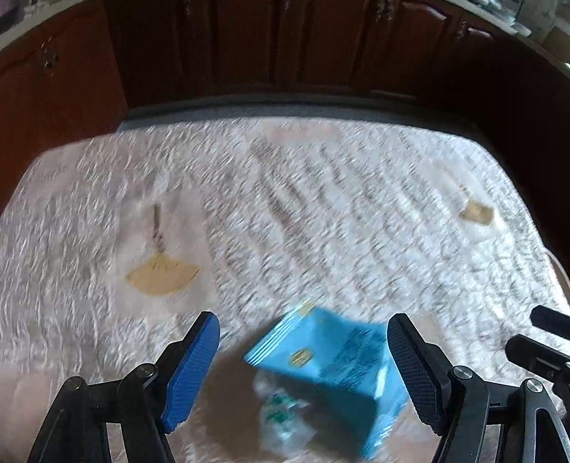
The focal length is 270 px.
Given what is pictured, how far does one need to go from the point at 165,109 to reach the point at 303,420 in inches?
57.16

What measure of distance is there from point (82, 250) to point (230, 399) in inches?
8.64

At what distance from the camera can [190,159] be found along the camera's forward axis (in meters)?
0.315

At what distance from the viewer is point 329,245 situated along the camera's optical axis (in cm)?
25.9

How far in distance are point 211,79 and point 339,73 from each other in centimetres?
61.1

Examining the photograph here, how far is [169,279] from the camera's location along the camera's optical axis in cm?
23.3

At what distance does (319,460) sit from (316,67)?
1381mm

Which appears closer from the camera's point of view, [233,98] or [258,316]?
[258,316]

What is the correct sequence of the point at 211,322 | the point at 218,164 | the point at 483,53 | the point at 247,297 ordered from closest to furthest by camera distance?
the point at 211,322 < the point at 247,297 < the point at 218,164 < the point at 483,53

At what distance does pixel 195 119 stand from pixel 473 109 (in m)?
1.631

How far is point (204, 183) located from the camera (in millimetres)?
296

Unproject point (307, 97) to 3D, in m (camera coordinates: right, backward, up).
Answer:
(0.105, -1.279, 0.690)

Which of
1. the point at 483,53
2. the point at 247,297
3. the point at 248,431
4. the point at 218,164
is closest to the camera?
the point at 248,431

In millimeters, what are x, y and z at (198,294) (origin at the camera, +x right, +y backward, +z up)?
(-76, -227, -54)

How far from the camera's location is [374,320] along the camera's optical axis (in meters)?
0.218

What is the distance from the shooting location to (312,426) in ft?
0.532

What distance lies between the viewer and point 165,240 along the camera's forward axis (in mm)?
256

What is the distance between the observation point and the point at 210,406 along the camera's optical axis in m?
0.171

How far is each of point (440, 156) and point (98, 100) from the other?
1202 millimetres

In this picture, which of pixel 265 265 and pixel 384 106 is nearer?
pixel 265 265

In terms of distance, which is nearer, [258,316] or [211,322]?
[211,322]

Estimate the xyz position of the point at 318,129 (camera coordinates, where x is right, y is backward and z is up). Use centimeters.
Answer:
(4.5, -36.0, 14.3)

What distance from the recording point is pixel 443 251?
0.261 m
